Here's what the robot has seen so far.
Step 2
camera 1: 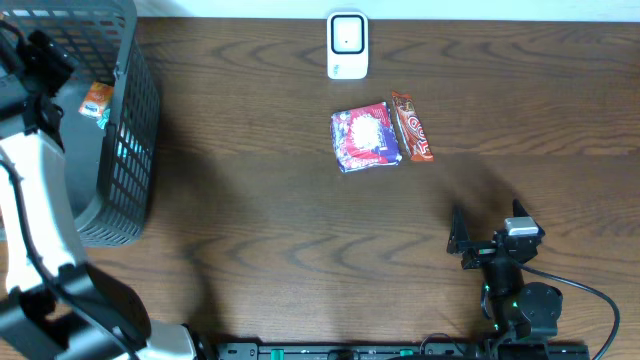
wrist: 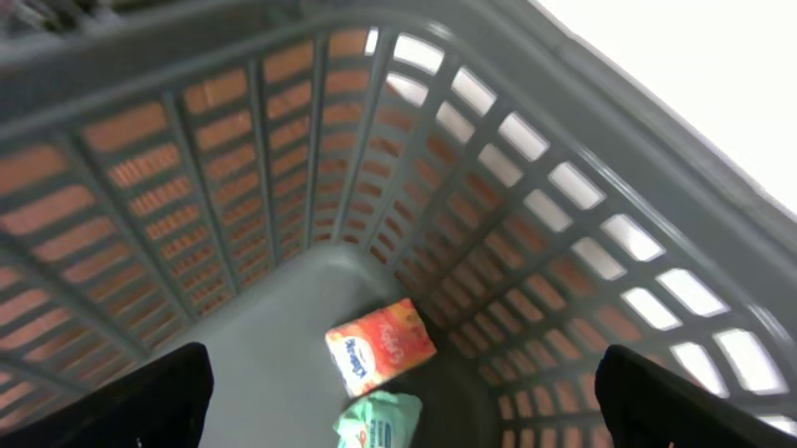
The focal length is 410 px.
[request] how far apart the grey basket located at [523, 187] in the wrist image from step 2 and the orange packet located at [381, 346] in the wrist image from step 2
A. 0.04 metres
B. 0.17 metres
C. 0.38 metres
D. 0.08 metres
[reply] B
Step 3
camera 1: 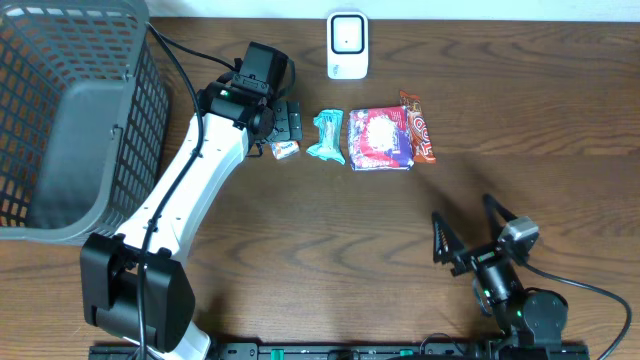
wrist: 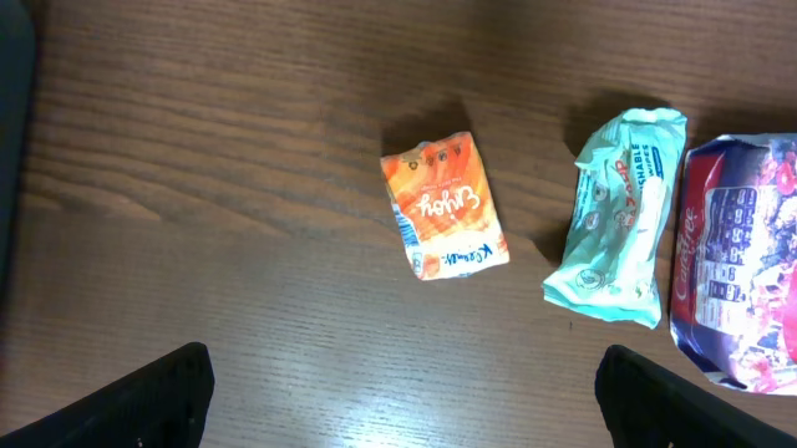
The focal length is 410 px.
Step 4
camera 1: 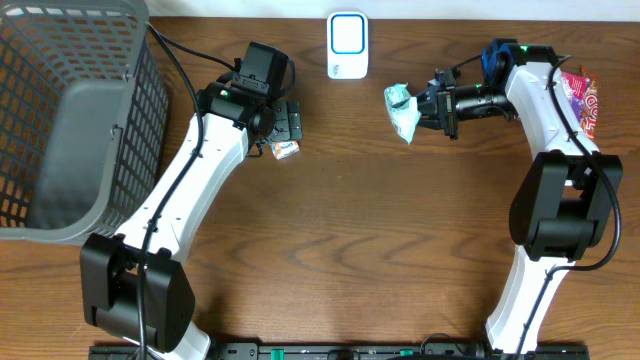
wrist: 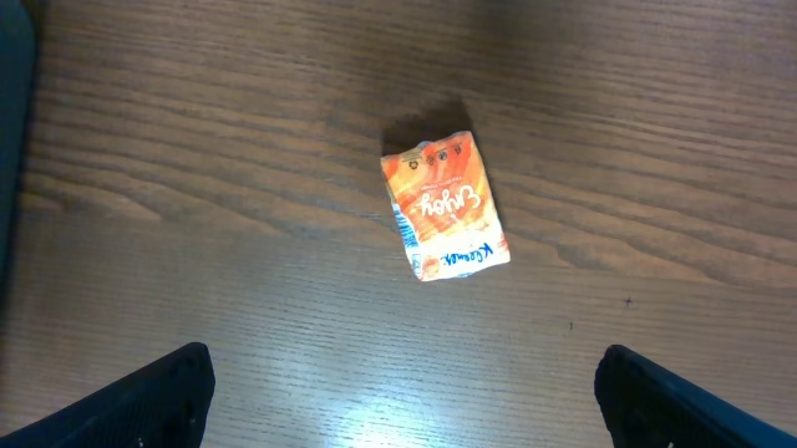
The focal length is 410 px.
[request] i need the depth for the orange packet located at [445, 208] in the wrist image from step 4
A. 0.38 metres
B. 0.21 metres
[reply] B
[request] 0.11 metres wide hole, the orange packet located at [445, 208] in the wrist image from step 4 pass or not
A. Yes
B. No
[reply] A
